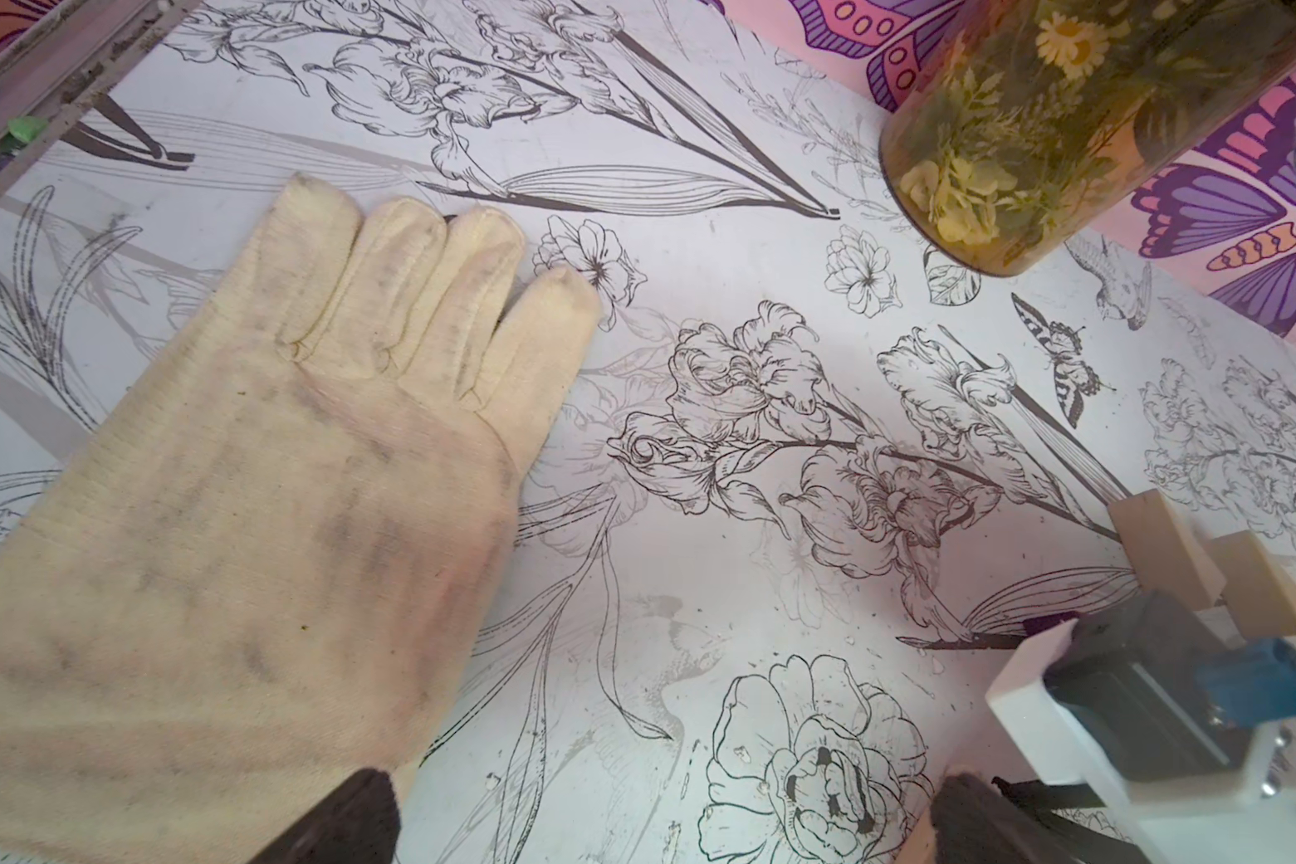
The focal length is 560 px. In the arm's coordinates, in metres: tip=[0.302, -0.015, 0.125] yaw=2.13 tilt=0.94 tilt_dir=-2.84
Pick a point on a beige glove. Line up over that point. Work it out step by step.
Beige glove: pixel (205, 641)
Spot straight below the gripper: (557, 784)
Error right in the image: about -0.113 m
Error up in the image: about 0.039 m
Image right, in the arm's axes = (cos(yaw), sin(yaw)) = (cos(2.13), sin(2.13)) = (-0.531, 0.848)
Image up, in the arm's axes = (-sin(yaw), cos(yaw)) = (-0.848, -0.531)
Move = error right * image right + error up * image up = -0.113 * (-0.531, 0.848) + 0.039 * (-0.848, -0.531) = (0.027, -0.117) m
Goal = tip + move = (0.302, -0.015) + (0.027, -0.117) = (0.329, -0.132) m
Length of the move = sqrt(0.027^2 + (-0.117)^2) = 0.120 m
Already lined up (within 0.02 m)? 0.120 >= 0.02, so no
